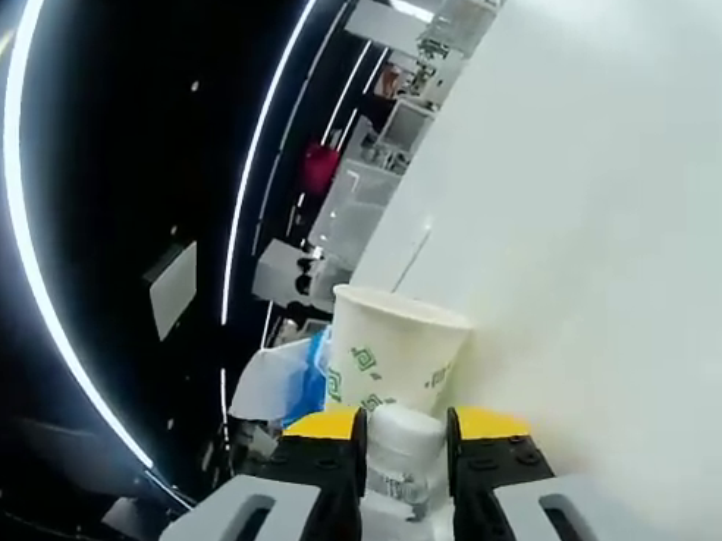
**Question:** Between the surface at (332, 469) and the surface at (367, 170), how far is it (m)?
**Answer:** About 1.60 m

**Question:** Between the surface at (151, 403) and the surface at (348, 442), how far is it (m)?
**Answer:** About 4.59 m

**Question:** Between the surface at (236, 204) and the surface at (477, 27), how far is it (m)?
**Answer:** About 3.48 m

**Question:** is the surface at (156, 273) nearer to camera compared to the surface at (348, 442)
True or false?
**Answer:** False

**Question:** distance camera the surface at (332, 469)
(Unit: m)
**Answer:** About 0.07 m

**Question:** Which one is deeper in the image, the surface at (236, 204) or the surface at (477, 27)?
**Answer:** The surface at (236, 204)

